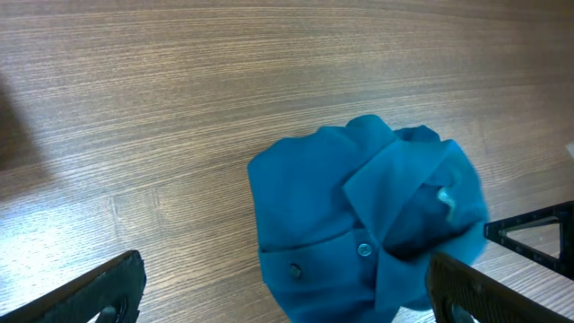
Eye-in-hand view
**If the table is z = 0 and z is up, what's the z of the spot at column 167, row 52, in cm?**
Roughly 0.0 centimetres

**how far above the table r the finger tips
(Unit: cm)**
Roughly 20.6 centimetres

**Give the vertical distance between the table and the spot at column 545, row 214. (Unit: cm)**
Roughly 12.2 centimetres

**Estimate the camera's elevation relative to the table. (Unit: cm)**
Roughly 30.1 centimetres

